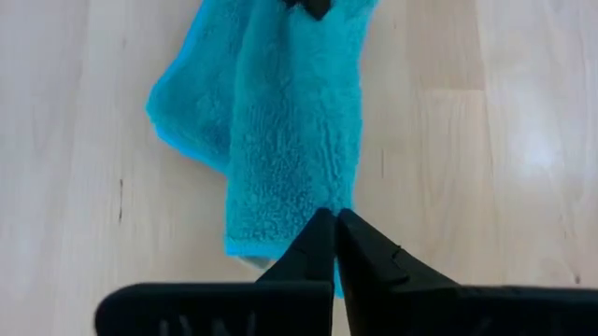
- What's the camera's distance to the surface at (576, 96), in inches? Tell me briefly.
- 7.4 inches from the camera.
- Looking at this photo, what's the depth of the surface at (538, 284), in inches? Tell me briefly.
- That's 6.6 inches.
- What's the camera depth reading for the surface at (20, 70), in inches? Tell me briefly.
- I'd say 6.2 inches.
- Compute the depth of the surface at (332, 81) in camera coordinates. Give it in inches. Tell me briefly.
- About 4.9 inches.
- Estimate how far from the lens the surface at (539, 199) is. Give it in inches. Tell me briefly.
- Somewhere near 6.9 inches.
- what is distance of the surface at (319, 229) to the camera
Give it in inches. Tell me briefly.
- It's roughly 3.4 inches from the lens.
